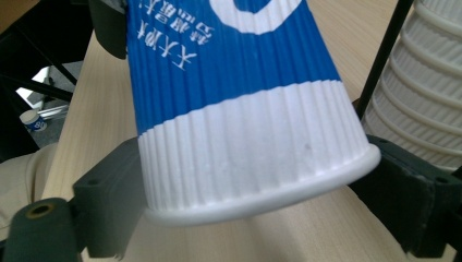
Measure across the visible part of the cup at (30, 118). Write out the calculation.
True size: about 10.0 cm
Edge pixels: (25, 111), (39, 130)
Apparent size = sqrt((39 - 25)^2 + (130 - 111)^2) = 24 px
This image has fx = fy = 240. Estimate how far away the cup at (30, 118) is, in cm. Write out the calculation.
Depth = focal length * true size / apparent size = 240 * 10.0 / 24 = 100.0 cm
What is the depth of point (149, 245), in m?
0.152
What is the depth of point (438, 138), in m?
0.127
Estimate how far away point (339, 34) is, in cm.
30.4
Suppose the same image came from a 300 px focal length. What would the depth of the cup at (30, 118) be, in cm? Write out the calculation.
Depth = focal length * true size / apparent size = 300 * 10.0 / 24 = 125.0 cm
